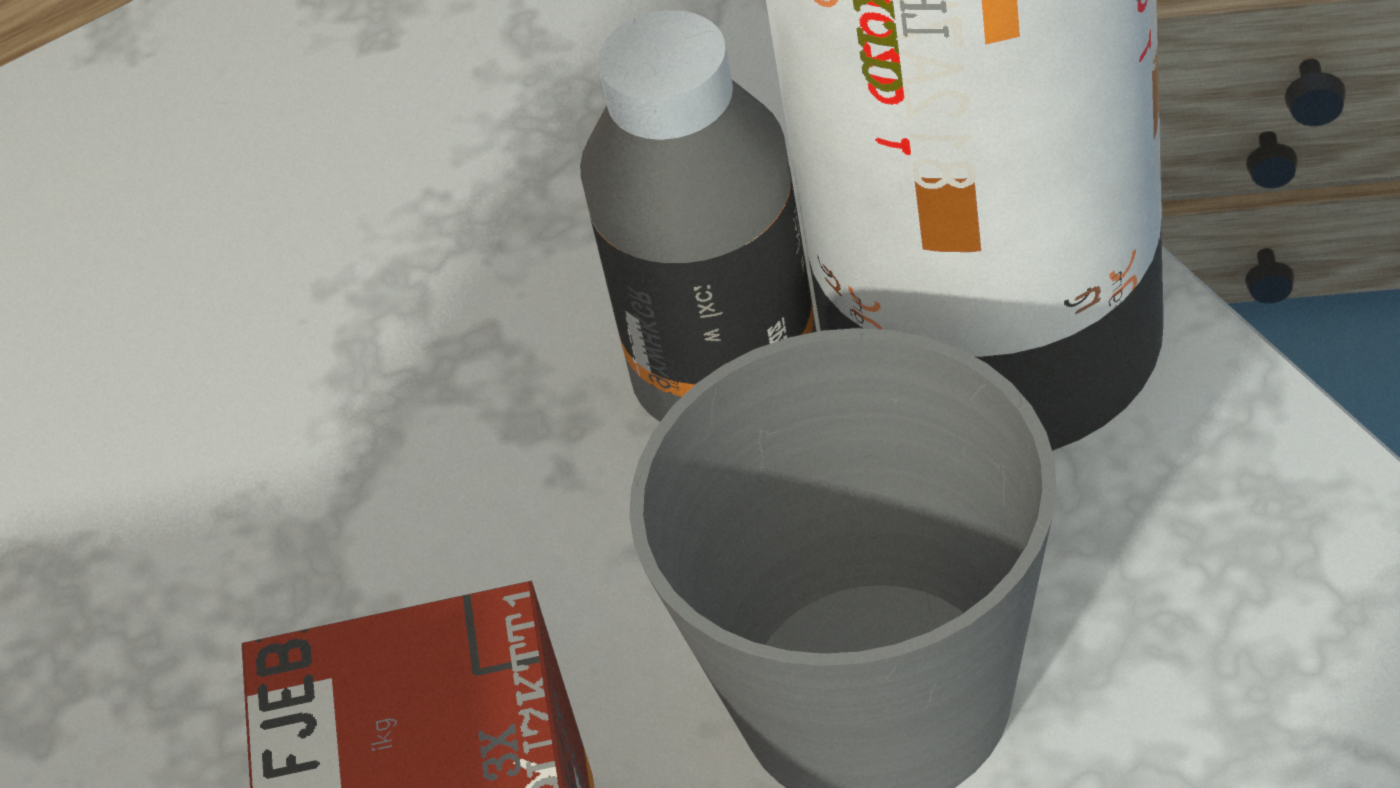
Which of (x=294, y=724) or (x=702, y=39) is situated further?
(x=702, y=39)

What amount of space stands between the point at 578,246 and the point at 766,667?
8.60 inches

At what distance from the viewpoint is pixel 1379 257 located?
5.287ft

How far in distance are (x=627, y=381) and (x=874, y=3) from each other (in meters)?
0.173

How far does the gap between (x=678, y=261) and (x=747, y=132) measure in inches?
1.37

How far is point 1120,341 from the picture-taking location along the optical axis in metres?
0.680

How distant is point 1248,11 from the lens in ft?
4.192

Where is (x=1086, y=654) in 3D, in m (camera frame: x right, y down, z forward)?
(0.091, 0.061, 0.654)

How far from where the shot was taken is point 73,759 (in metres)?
0.675

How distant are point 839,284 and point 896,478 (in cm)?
5.4

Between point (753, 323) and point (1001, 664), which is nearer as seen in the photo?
point (1001, 664)

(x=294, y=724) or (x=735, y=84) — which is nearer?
(x=294, y=724)

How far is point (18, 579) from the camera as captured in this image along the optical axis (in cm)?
71.5

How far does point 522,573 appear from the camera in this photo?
0.693 meters

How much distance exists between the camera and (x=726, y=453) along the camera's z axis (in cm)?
63.2

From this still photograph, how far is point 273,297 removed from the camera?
76.8 cm

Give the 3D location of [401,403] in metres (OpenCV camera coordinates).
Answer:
(-0.079, 0.003, 0.736)
